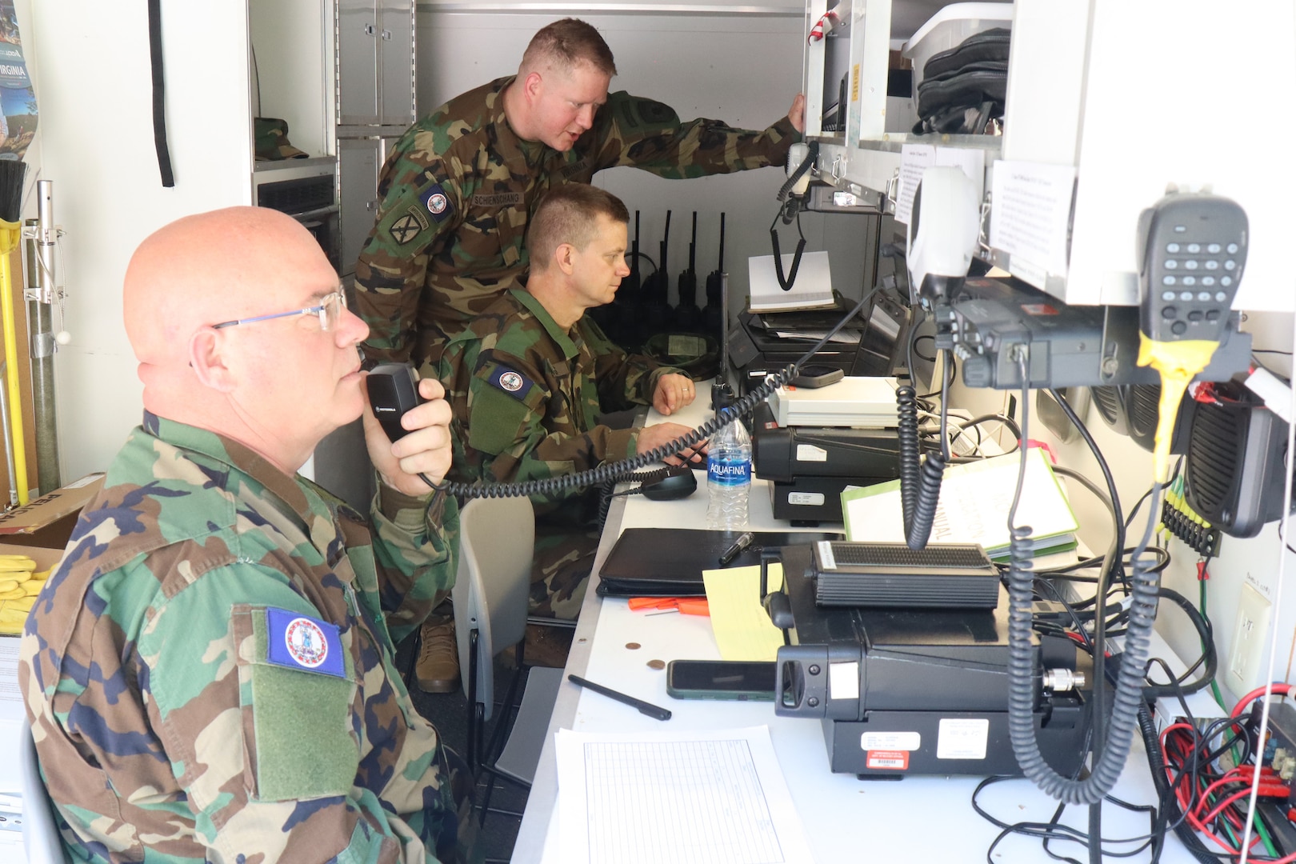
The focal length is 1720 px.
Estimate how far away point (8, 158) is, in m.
2.418
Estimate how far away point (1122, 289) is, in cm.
124.6
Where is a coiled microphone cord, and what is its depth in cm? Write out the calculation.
Location: (1028, 656)
Opposite edges: (1020, 345), (1086, 803)
Apparent span = sqrt((1086 - 1020)^2 + (803 - 345)^2) = 463 px
Real span ≈ 36.5 cm
Distance = focal length * real span / apparent span = 1720 * 36.5 / 463 = 135.6 cm
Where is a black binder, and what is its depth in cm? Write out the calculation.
Location: (683, 560)
Opposite edges: (600, 575), (838, 534)
Apparent span = sqrt((838 - 600)^2 + (575 - 534)^2) = 242 px
Real span ≈ 27.9 cm
Distance = focal length * real span / apparent span = 1720 * 27.9 / 242 = 198.3 cm
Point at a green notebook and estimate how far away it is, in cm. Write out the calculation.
Location: (974, 506)
Opposite edges: (844, 512), (1070, 504)
Apparent span = sqrt((1070 - 844)^2 + (512 - 504)^2) = 226 px
Real span ≈ 26.1 cm
Distance = focal length * real span / apparent span = 1720 * 26.1 / 226 = 198.6 cm
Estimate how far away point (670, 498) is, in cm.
229.3
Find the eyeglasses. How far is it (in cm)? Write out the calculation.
Location: (322, 311)
Opposite edges: (211, 326), (345, 307)
Apparent span = sqrt((345 - 211)^2 + (326 - 307)^2) = 135 px
Real span ≈ 12.7 cm
Distance = focal length * real span / apparent span = 1720 * 12.7 / 135 = 161.8 cm
